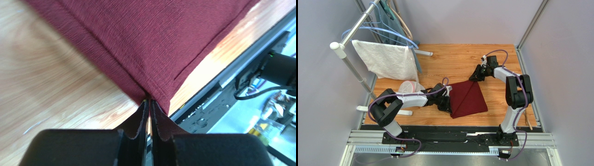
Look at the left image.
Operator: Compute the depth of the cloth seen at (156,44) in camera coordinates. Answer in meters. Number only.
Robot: 0.144
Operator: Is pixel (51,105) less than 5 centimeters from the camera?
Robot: No.
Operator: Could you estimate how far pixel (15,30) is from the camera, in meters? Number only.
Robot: 0.081
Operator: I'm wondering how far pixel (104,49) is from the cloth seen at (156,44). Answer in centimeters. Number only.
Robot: 5.2
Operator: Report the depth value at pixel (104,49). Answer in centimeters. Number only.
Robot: 11.4
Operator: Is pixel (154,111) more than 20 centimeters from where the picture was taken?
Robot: No.
